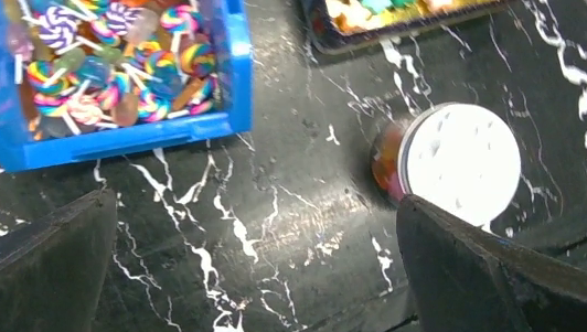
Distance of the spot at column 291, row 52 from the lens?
About 362 mm from the camera.

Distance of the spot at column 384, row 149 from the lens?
About 355 mm from the camera.

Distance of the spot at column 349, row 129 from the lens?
About 374 mm from the camera.

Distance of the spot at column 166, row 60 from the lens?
About 314 mm from the camera.

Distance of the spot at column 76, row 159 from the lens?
About 287 mm from the camera.

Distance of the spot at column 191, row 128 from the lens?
About 295 mm from the camera.

